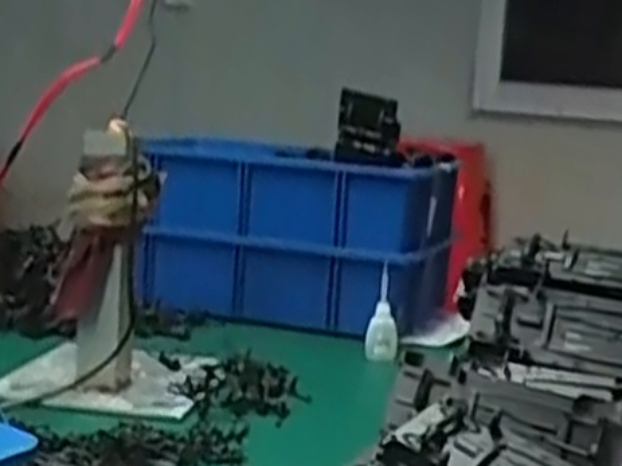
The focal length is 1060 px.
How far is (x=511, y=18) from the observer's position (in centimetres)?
281.5

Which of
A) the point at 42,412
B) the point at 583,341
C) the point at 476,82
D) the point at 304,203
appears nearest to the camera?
the point at 583,341

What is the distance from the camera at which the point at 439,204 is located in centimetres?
143.7

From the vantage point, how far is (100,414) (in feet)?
3.15

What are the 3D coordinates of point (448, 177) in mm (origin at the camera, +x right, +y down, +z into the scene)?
(187, -75, 1437)

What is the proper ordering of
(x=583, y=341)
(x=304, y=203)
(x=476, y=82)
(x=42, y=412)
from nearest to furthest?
(x=583, y=341), (x=42, y=412), (x=304, y=203), (x=476, y=82)

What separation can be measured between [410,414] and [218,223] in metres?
0.64

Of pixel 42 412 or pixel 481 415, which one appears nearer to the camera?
pixel 481 415

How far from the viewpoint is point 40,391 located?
1.02m

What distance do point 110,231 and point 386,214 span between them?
41.0 cm

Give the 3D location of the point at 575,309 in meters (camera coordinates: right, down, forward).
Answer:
(0.214, 0.062, 0.841)

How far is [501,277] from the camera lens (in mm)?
888

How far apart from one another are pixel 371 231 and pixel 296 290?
0.13 meters

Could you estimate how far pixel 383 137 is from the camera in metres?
1.26

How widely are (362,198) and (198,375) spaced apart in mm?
332

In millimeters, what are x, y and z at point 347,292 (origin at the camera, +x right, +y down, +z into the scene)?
(46, 75, 1331)

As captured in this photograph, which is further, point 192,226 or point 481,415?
point 192,226

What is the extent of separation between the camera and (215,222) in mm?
1355

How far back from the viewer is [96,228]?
0.97m

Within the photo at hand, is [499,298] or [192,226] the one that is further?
[192,226]

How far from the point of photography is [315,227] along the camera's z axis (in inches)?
51.75

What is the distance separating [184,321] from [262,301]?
11.2 centimetres

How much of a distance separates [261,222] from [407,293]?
0.21 metres
